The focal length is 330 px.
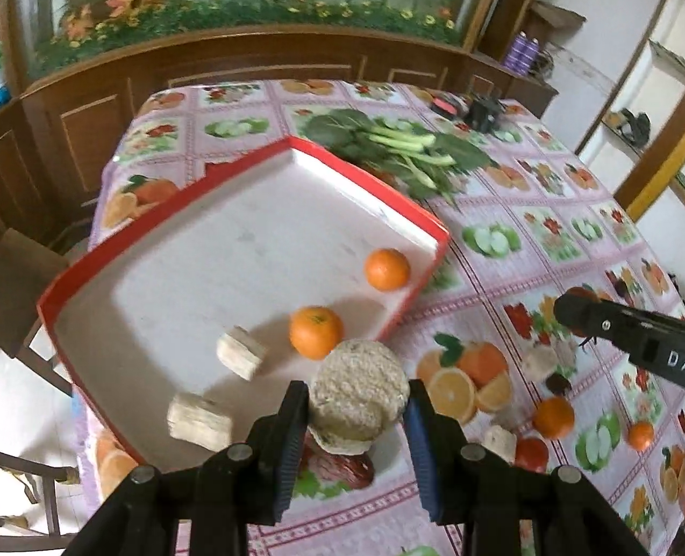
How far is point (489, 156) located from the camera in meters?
0.465

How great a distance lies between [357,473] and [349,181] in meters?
0.262

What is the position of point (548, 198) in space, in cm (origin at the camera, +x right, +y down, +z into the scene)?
(32.1, -13.1, 43.6)

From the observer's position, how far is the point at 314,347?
200 millimetres

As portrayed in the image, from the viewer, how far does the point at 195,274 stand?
0.236 m

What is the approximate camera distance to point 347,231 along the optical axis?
0.297m

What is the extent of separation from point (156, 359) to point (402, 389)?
168mm

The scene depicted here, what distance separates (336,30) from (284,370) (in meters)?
1.201

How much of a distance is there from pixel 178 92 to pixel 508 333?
0.563 m

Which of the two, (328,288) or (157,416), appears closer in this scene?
(157,416)

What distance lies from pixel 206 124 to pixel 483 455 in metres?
0.449

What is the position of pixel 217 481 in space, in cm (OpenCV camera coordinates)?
(-3.0, 4.7, 6.3)

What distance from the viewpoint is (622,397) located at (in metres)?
0.246

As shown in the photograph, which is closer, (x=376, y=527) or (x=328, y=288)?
(x=376, y=527)

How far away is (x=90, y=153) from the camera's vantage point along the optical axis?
0.880 m

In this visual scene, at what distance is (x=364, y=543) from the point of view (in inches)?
6.05

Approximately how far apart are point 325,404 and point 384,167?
1.067 feet

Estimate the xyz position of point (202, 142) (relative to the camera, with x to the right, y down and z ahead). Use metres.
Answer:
(-0.168, -0.166, 0.350)

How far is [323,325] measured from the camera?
0.201m

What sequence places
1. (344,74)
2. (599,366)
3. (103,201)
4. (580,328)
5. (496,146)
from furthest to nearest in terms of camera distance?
(344,74) > (496,146) > (103,201) > (599,366) > (580,328)

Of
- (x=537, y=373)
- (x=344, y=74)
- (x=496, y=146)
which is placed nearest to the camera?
(x=537, y=373)

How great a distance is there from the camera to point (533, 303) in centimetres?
29.6

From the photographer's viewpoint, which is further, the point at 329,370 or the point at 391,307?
the point at 391,307
